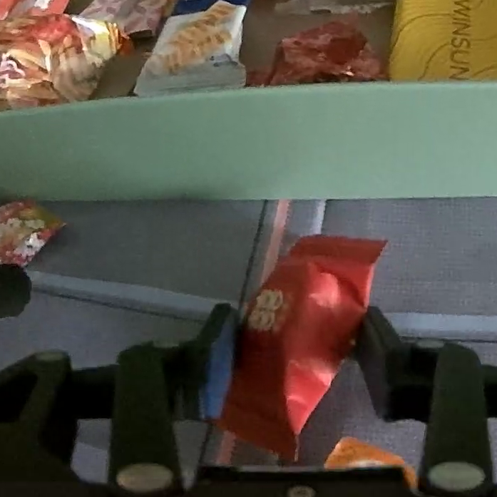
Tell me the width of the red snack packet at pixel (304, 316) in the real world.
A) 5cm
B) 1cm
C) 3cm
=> C
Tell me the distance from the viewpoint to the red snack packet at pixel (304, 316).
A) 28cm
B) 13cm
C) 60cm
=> B
